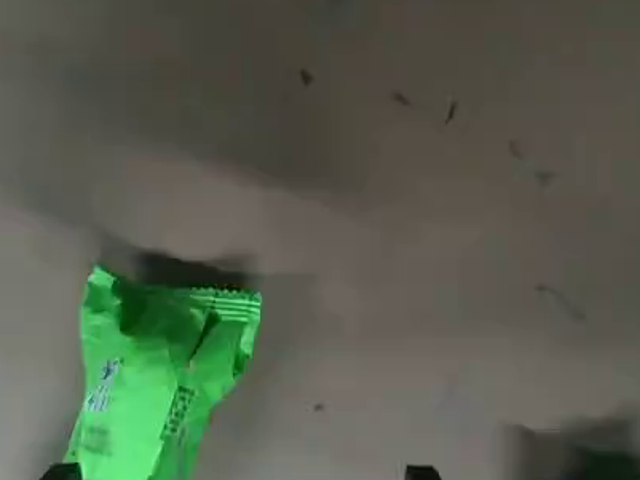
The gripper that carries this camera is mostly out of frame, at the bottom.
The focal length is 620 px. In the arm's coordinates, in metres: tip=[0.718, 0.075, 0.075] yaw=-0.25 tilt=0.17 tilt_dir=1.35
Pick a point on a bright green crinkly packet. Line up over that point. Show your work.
Bright green crinkly packet: at (152, 466)
Spot straight below the gripper: (259, 423)
Gap right in the image ≈ -0.030 m
Gap up in the image ≈ -0.005 m
Image right, in the arm's axes = (cos(yaw), sin(yaw)) = (cos(-0.25), sin(-0.25)) = (0.969, -0.247)
Image up, in the arm's axes = (-sin(yaw), cos(yaw)) = (0.247, 0.969)
Move = gap right × image right + gap up × image up = -0.030 × (0.969, -0.247) + (-0.005) × (0.247, 0.969) = (-0.030, 0.003) m
Goal = tip + move = (0.718, 0.075) + (-0.030, 0.003) = (0.688, 0.078) m
Length of the move = √((-0.030)² + 0.003²) = 0.030 m
Lined up to begin with (within 0.02 m)? 0.030 ≥ 0.02, so no
